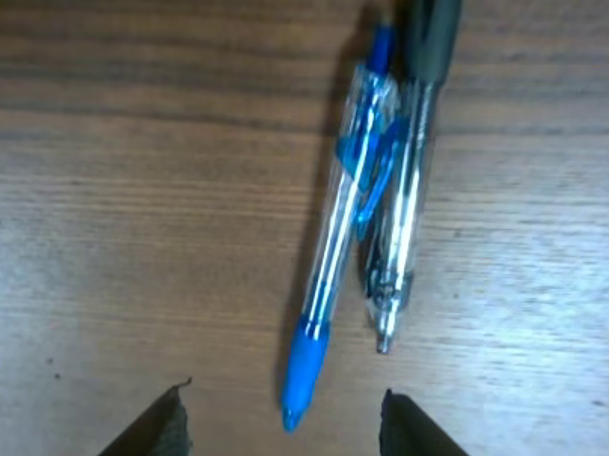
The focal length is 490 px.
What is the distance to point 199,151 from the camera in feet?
0.469

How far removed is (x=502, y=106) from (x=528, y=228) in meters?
0.038

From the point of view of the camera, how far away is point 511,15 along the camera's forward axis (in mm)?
121

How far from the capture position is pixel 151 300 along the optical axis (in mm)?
170

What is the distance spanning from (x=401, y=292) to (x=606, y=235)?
0.202 feet

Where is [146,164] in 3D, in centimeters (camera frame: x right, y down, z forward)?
(-4.8, -1.9, 14.6)

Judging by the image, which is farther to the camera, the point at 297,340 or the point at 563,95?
the point at 297,340

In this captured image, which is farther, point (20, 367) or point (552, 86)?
point (20, 367)

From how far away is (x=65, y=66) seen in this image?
13.4cm

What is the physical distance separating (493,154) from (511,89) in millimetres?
18

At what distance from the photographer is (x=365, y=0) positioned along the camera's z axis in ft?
0.399

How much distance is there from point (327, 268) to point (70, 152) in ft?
0.283

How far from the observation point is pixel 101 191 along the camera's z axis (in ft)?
0.497

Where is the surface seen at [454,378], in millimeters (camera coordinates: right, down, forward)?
(53, 54, 175)

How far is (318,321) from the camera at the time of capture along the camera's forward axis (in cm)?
15.8

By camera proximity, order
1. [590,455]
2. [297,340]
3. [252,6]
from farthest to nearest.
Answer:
[590,455] > [297,340] > [252,6]

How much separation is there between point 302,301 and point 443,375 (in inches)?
2.31

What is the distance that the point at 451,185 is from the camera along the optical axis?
5.59 inches

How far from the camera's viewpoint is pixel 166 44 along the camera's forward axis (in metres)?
0.130

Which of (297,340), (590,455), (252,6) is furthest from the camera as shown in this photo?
(590,455)

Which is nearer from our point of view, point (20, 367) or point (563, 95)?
point (563, 95)

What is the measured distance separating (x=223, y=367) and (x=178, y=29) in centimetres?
11.8

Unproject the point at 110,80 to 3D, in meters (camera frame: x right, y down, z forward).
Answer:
(-0.054, -0.041, 0.135)
